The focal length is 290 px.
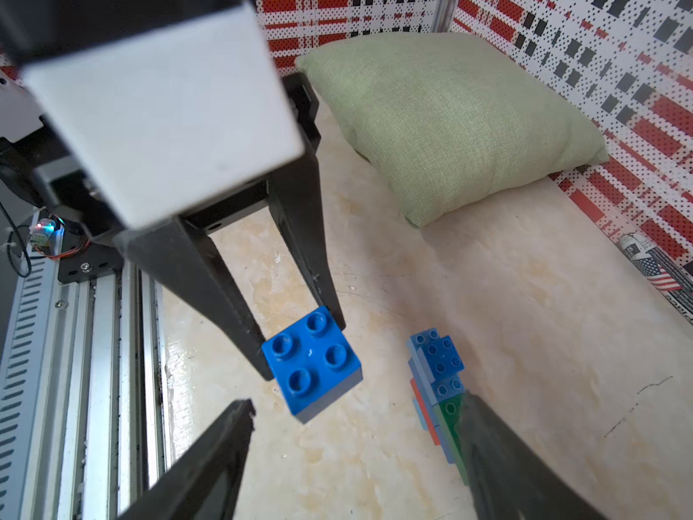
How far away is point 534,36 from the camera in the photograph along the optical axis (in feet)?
1.81

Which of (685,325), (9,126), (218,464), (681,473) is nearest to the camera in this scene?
(218,464)

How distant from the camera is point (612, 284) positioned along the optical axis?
1.477ft

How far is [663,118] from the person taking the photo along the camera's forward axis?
41.9 cm

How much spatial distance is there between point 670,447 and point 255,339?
0.50 m

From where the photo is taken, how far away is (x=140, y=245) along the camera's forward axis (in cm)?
10.3

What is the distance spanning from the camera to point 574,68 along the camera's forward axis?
19.96 inches

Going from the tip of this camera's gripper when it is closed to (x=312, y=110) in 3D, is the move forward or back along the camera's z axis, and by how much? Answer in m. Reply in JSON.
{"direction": "forward", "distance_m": 0.038}

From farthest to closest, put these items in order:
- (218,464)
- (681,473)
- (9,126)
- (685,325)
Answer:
(685,325), (681,473), (9,126), (218,464)

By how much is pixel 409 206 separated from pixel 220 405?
319 millimetres

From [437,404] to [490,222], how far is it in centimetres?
33.5

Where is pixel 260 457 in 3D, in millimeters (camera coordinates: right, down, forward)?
(-90, 194, 313)

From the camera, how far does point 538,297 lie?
430mm

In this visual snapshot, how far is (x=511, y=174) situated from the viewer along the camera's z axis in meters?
0.44

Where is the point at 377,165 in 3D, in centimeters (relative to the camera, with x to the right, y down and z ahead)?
(4.9, -13.7, 45.0)

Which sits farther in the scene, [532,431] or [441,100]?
[441,100]

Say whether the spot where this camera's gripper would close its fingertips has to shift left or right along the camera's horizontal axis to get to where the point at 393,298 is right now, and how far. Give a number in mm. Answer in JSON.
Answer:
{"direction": "right", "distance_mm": 65}

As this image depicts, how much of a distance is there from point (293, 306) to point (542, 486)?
1.175 ft

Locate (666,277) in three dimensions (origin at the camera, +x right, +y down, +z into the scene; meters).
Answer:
(0.484, 0.024, 0.428)

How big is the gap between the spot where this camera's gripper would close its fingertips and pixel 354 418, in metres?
0.27

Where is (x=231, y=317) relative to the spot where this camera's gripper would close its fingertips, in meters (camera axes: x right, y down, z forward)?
(-0.049, -0.027, 0.024)

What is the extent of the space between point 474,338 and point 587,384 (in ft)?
0.48

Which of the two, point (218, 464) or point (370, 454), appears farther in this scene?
point (370, 454)

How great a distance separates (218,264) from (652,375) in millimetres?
548

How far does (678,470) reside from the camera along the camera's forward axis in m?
0.33

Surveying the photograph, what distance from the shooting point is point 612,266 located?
18.39 inches

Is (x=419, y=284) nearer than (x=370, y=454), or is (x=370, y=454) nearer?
(x=370, y=454)
